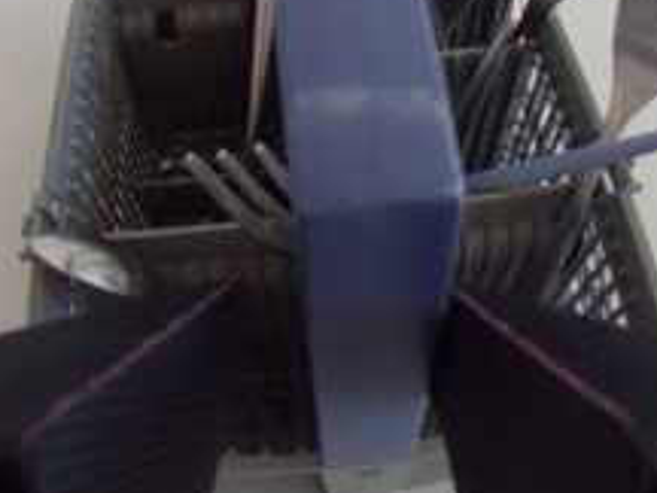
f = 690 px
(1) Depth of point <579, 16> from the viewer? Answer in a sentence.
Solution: It's 13.8 in away.
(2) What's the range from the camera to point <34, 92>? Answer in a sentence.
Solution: It's about 13.1 in away.
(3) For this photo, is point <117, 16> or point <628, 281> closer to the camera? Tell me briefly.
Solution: Should be point <628, 281>.
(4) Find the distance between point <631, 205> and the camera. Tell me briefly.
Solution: Approximately 6.5 in.
